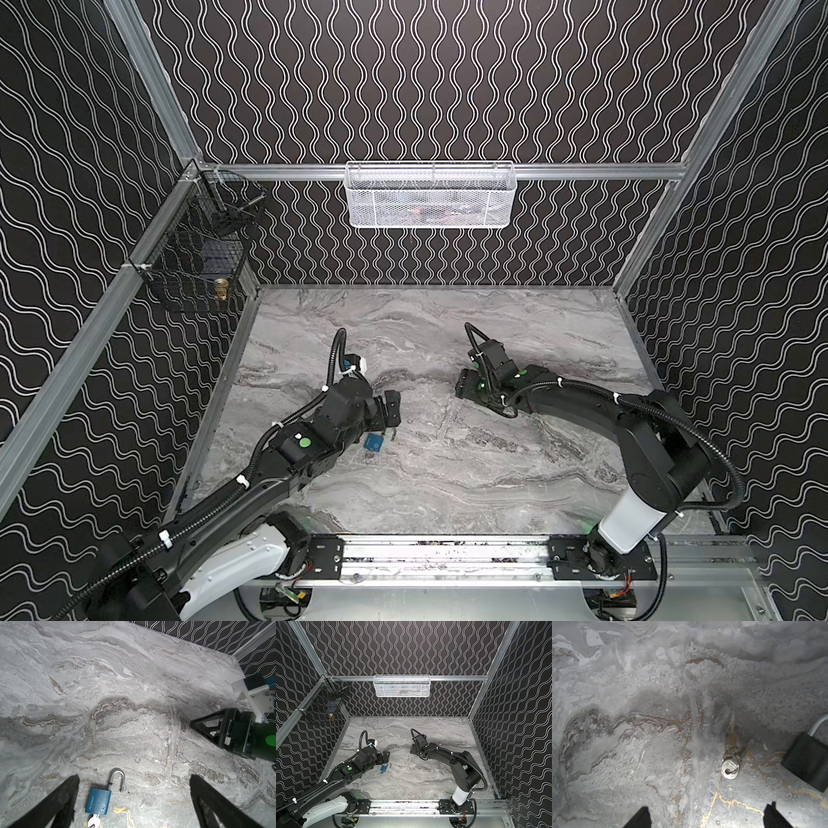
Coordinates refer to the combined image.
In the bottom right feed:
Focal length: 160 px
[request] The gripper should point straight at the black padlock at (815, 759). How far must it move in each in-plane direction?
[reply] It needs 7.6 centimetres right and 1.9 centimetres up.
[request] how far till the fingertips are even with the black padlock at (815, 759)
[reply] About 2.5 centimetres along the axis.
